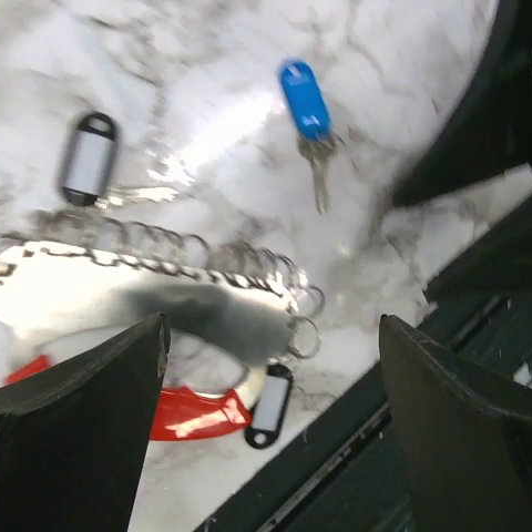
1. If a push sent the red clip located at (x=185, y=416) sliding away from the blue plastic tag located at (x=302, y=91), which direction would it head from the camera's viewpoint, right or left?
left
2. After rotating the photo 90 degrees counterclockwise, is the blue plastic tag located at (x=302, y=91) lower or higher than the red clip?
higher
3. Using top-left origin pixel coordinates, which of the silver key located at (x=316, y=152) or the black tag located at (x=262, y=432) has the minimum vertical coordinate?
the silver key
